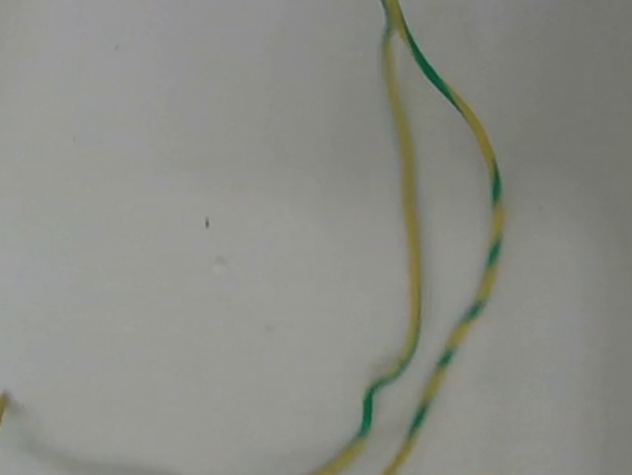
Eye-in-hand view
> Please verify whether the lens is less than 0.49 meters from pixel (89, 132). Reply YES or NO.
YES.
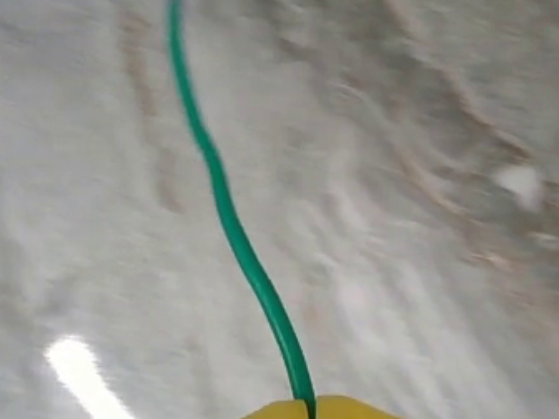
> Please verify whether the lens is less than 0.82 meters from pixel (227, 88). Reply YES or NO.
YES.
